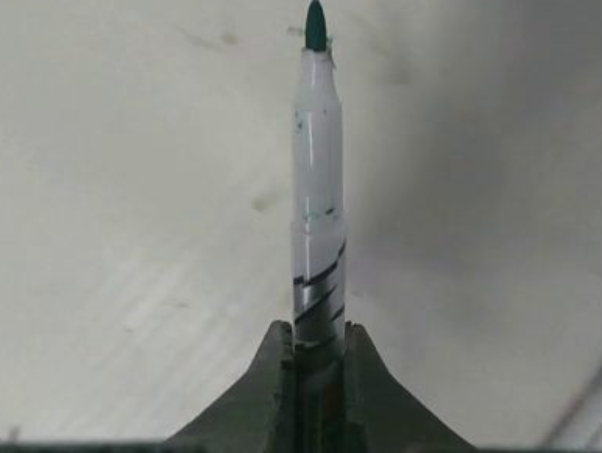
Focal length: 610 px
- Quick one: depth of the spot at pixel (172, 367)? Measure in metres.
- Approximately 0.199 m.
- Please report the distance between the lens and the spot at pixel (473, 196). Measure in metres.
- Approximately 0.150 m.
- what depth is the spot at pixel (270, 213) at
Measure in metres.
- Approximately 0.167 m.
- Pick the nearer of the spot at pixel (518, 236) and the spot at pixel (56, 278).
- The spot at pixel (518, 236).
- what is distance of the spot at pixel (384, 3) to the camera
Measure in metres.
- Approximately 0.139 m.
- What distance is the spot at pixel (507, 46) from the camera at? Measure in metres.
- Approximately 0.135 m.
